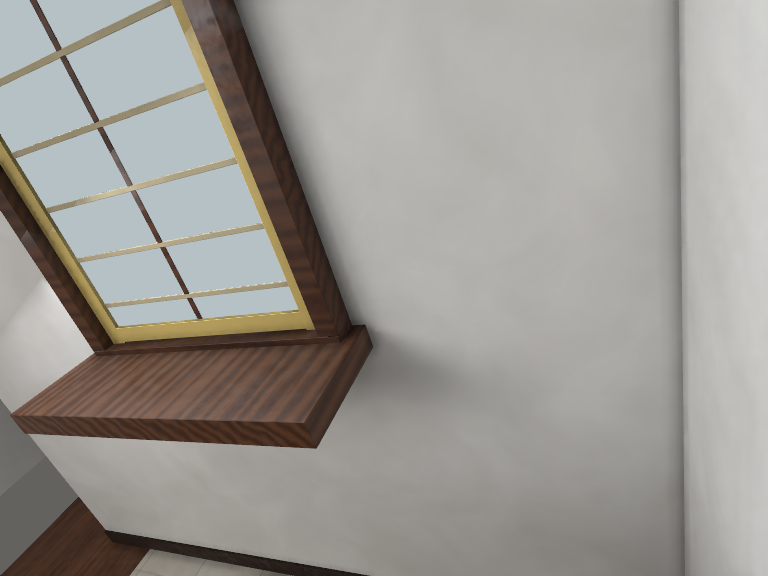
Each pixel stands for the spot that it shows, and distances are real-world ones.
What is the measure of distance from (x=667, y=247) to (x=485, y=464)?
788 mm

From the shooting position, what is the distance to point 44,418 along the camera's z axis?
4.238 ft

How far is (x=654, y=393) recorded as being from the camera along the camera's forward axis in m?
1.061

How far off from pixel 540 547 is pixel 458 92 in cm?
136.6

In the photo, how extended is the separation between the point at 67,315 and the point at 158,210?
0.738 meters

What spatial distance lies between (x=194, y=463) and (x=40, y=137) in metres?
1.292

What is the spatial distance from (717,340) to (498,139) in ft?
1.653

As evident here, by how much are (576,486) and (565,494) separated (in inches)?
1.92

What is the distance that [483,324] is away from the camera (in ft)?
3.654

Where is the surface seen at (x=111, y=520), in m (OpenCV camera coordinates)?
(-1.435, 1.224, 2.431)

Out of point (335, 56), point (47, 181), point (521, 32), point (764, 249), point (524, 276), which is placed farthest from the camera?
point (47, 181)

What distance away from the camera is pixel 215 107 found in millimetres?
1006

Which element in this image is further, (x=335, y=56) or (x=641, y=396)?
(x=641, y=396)

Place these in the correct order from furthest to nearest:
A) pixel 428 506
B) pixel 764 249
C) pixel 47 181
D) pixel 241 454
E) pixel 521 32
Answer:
pixel 241 454 > pixel 428 506 > pixel 47 181 > pixel 521 32 > pixel 764 249

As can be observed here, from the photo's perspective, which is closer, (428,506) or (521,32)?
(521,32)

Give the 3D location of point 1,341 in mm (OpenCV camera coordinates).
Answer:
(-1553, 217, 1875)

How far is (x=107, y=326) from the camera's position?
152.5 cm

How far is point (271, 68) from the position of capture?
38.10 inches

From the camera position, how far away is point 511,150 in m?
0.898

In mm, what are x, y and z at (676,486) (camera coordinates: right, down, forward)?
(742, 503, 1171)

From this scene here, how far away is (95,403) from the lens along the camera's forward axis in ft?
4.146

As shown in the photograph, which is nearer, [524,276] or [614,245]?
[614,245]

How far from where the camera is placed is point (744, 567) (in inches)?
26.88
